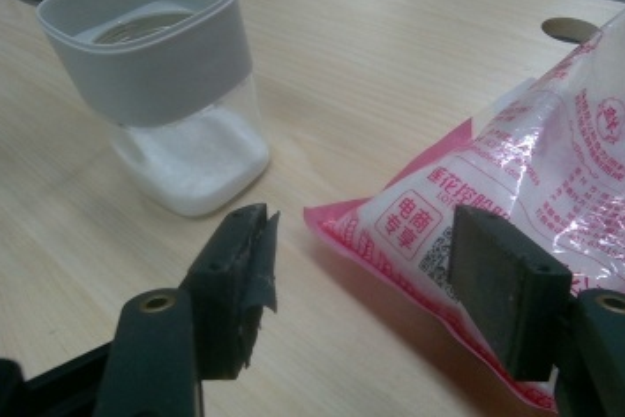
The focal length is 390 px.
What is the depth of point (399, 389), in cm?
15.6
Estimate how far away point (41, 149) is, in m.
0.27
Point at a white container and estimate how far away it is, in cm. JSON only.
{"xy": [152, 50], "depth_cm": 14.2}
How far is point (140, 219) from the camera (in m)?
0.22
